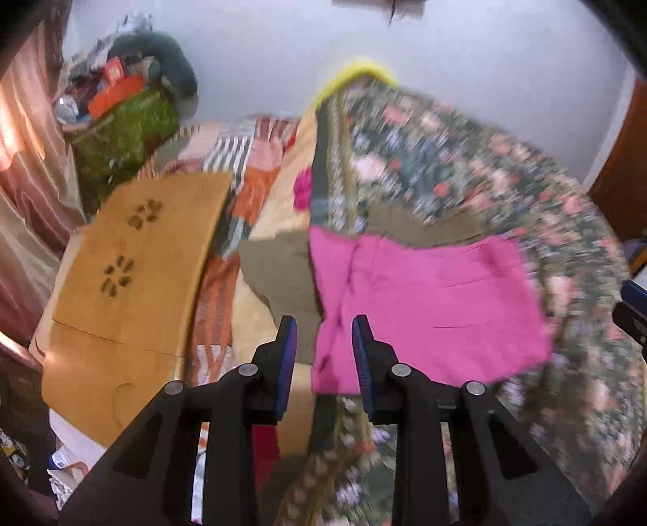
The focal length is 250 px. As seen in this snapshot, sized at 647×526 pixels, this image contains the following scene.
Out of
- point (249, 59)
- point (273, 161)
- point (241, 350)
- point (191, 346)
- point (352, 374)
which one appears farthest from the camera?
point (249, 59)

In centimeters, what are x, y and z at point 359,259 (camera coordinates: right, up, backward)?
(3.6, 0.2, -25.4)

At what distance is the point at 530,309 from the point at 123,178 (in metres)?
1.392

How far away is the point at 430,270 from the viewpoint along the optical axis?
0.246m

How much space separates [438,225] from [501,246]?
0.105 meters

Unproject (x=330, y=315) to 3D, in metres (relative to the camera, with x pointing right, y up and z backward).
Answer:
(0.005, -0.049, -0.217)

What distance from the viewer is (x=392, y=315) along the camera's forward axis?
0.715 ft

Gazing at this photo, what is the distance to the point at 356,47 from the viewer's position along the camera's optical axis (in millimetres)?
813

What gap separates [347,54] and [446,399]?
1.261 metres

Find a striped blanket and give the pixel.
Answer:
[251,162]

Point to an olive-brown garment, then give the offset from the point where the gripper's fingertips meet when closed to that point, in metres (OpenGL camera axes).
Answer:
(279, 267), offset (-0.047, 0.028, -0.127)

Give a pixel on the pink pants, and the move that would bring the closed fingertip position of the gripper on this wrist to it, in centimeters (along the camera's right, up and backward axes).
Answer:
(429, 308), offset (10.0, -1.0, -8.9)

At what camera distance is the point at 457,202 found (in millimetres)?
351

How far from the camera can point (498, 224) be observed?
0.311 meters

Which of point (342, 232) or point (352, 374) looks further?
point (342, 232)

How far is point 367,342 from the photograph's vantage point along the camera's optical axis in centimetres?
9.7

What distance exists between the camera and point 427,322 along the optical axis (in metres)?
0.211

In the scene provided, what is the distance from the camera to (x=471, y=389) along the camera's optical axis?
63 mm

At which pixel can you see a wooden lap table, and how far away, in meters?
(134,283), 0.283 meters

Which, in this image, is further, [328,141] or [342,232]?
[328,141]

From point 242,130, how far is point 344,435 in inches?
27.39
